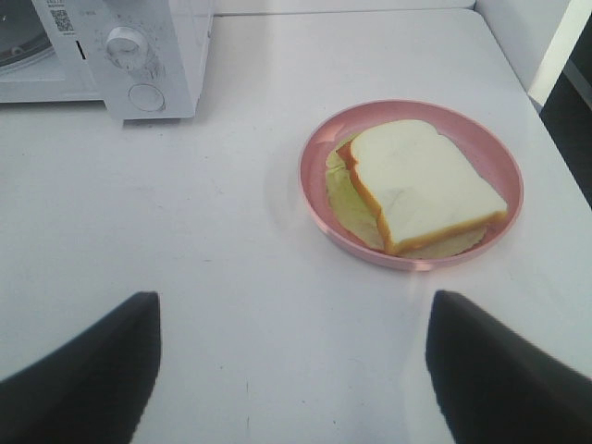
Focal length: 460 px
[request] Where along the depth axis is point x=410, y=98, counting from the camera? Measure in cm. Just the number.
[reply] 55.8
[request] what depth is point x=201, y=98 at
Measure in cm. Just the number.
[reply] 56.4
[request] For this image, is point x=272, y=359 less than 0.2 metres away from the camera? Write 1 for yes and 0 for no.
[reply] 0
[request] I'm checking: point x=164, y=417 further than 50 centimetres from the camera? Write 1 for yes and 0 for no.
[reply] 0
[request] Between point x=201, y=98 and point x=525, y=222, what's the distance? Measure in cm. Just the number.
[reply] 38.3
